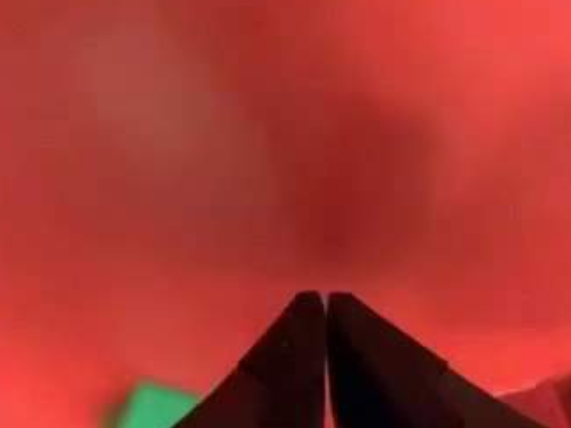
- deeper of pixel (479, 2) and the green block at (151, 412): green block at (151, 412)
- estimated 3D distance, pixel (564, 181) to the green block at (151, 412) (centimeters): 10.2
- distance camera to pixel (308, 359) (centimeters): 7.6
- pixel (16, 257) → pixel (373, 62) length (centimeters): 7.8
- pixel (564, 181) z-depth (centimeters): 10.5
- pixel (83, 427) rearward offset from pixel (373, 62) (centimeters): 6.6
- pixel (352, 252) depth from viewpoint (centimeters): 11.4
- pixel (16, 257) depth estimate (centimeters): 11.2
